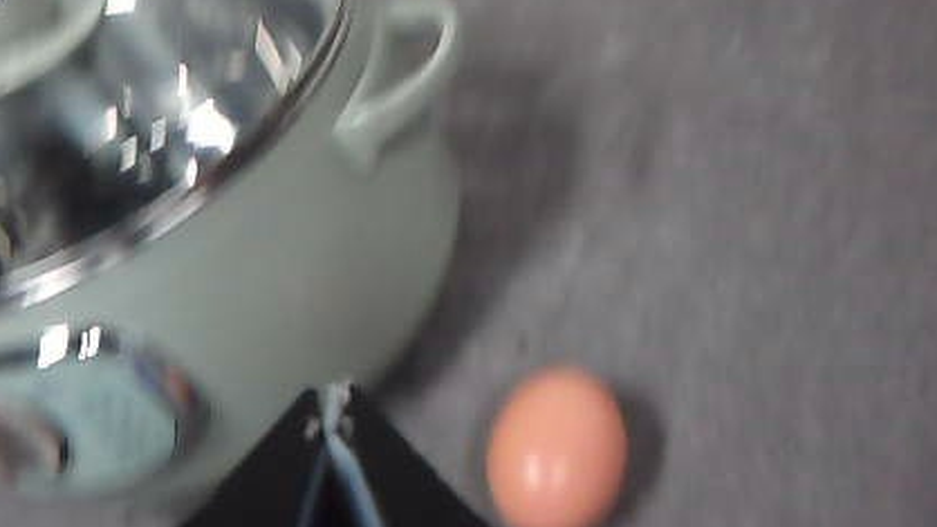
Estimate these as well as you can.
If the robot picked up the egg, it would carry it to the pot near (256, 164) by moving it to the left in the frame.
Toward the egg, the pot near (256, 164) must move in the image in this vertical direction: down.
